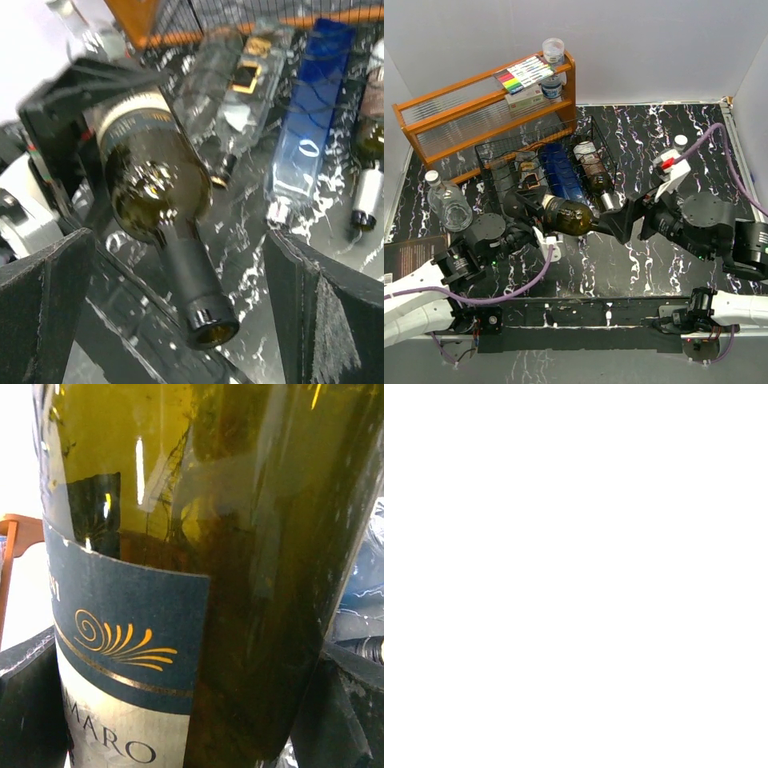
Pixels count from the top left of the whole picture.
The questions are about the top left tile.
Seen from the wrist camera, the blue bottle located at (306,120) is offset from the fingertips by fifteen centimetres to the right.
